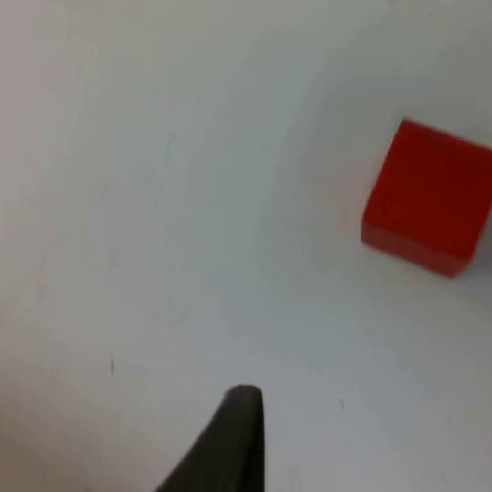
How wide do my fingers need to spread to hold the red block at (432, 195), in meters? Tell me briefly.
Edge to edge, the red block at (432, 195) spans 0.047 meters.
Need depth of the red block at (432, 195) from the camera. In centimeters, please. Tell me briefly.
The red block at (432, 195) appears at a camera distance of 26.3 centimeters.
